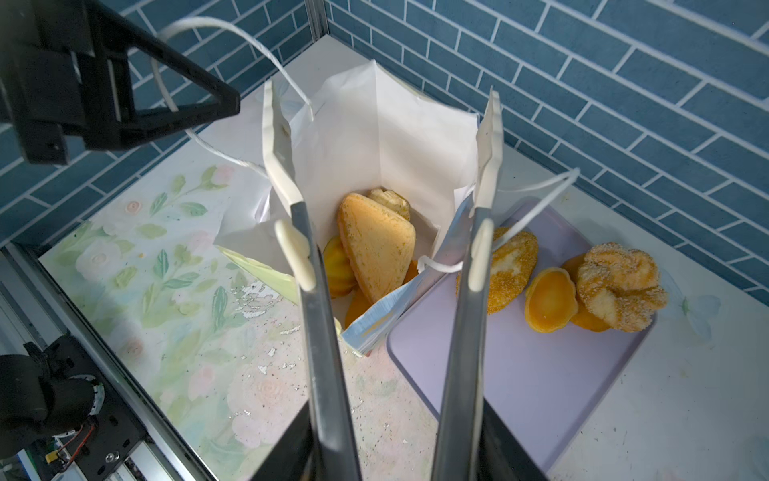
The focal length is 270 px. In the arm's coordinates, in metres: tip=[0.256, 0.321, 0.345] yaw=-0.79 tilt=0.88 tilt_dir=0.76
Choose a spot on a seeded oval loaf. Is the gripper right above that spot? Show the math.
Seeded oval loaf: pixel (507, 271)
Spot straight below the gripper: (384, 385)
Error right in the image ≈ 0.181 m
Error up in the image ≈ 0.143 m
Image right, in the arm's axes = (cos(yaw), sin(yaw)) = (cos(-0.79), sin(-0.79)) = (0.704, -0.710)
Image up, in the arm's axes = (-sin(yaw), cos(yaw)) = (0.710, 0.704)
Move = error right * image right + error up * image up = 0.181 * (0.704, -0.710) + 0.143 * (0.710, 0.704) = (0.229, -0.028) m
Goal = tip + move = (0.256, 0.321) + (0.229, -0.028) = (0.485, 0.293) m
Length of the move = sqrt(0.229^2 + (-0.028)^2) = 0.231 m
Lined up (within 0.02 m)? 0.231 >= 0.02, so no
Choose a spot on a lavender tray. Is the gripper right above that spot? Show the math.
Lavender tray: pixel (519, 375)
Spot straight below the gripper: (384, 385)
Error right in the image ≈ 0.203 m
Error up in the image ≈ 0.012 m
Image right, in the arm's axes = (cos(yaw), sin(yaw)) = (cos(-0.79), sin(-0.79)) = (0.704, -0.710)
Image up, in the arm's axes = (-sin(yaw), cos(yaw)) = (0.710, 0.704)
Move = error right * image right + error up * image up = 0.203 * (0.704, -0.710) + 0.012 * (0.710, 0.704) = (0.151, -0.136) m
Goal = tip + move = (0.256, 0.321) + (0.151, -0.136) = (0.407, 0.185) m
Length of the move = sqrt(0.151^2 + (-0.136)^2) = 0.203 m
Lined up (within 0.02 m)? 0.203 >= 0.02, so no
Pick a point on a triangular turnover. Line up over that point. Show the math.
Triangular turnover: pixel (375, 249)
Spot straight below the gripper: (384, 385)
Error right in the image ≈ -0.011 m
Error up in the image ≈ 0.141 m
Image right, in the arm's axes = (cos(yaw), sin(yaw)) = (cos(-0.79), sin(-0.79)) = (0.704, -0.710)
Image up, in the arm's axes = (-sin(yaw), cos(yaw)) = (0.710, 0.704)
Move = error right * image right + error up * image up = -0.011 * (0.704, -0.710) + 0.141 * (0.710, 0.704) = (0.092, 0.107) m
Goal = tip + move = (0.256, 0.321) + (0.092, 0.107) = (0.348, 0.428) m
Length of the move = sqrt(0.092^2 + 0.107^2) = 0.141 m
Lined up before moving (within 0.02 m)? 0.141 >= 0.02, so no
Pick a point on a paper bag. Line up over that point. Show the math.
Paper bag: pixel (395, 137)
Spot straight below the gripper: (384, 385)
Error right in the image ≈ 0.010 m
Error up in the image ≈ 0.228 m
Image right, in the arm's axes = (cos(yaw), sin(yaw)) = (cos(-0.79), sin(-0.79)) = (0.704, -0.710)
Image up, in the arm's axes = (-sin(yaw), cos(yaw)) = (0.710, 0.704)
Move = error right * image right + error up * image up = 0.010 * (0.704, -0.710) + 0.228 * (0.710, 0.704) = (0.169, 0.153) m
Goal = tip + move = (0.256, 0.321) + (0.169, 0.153) = (0.425, 0.474) m
Length of the move = sqrt(0.169^2 + 0.153^2) = 0.228 m
Lined up before moving (within 0.02 m)? 0.228 >= 0.02, so no
